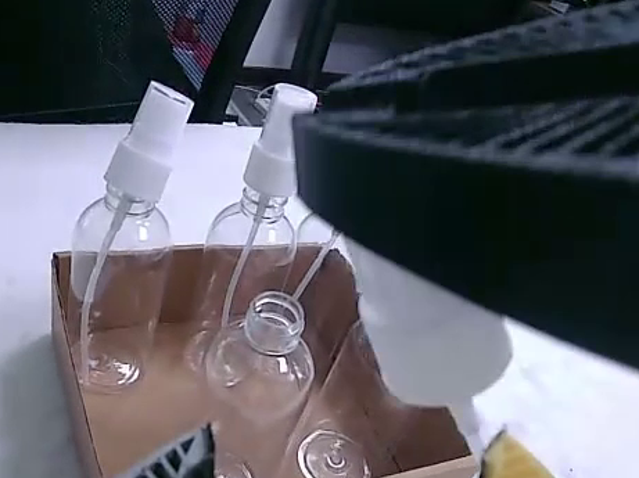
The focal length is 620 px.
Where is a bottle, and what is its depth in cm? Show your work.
Pixel: (119, 234)
Edges: (75, 229), (171, 242)
Size in the image = sqrt((171 - 75)^2 + (242 - 229)^2) = 97 px
Physical size: about 4.1 cm
Depth = focal length * physical size / size in the image = 620 * 4.1 / 97 = 26.2 cm
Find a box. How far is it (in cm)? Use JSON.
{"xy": [119, 428], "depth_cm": 30.9}
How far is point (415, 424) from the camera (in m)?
0.30
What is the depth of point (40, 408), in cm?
31.0
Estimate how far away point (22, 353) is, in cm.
33.2
